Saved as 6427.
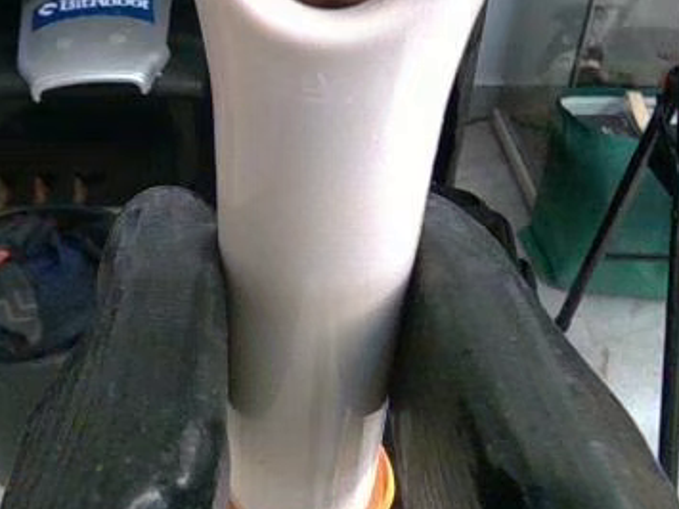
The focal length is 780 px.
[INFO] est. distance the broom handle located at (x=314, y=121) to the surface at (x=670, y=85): 33.5 inches.
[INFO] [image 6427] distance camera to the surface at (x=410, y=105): 2.6 inches.
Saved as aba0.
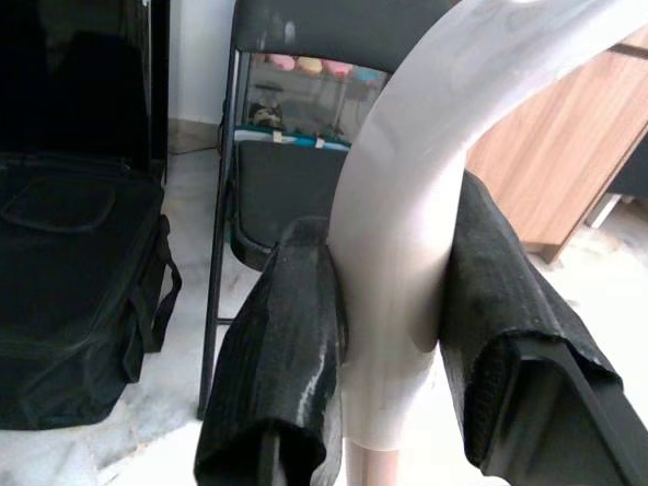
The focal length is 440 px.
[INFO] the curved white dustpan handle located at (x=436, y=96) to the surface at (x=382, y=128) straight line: 0.4 inches.
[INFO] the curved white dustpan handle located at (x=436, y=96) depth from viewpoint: 2.3 inches.
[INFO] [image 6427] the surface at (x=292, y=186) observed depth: 2.7 inches.
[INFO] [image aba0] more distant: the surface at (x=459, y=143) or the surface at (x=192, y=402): The surface at (x=192, y=402).
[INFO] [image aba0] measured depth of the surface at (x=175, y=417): 31.4 inches.
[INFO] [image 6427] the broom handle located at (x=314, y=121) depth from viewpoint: 2.5 inches.
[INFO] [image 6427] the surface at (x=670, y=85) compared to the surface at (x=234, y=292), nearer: The surface at (x=234, y=292).
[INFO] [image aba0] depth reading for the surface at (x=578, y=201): 51.1 inches.
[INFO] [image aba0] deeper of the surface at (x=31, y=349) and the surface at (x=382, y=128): The surface at (x=31, y=349).
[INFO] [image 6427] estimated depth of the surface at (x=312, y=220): 2.8 inches.
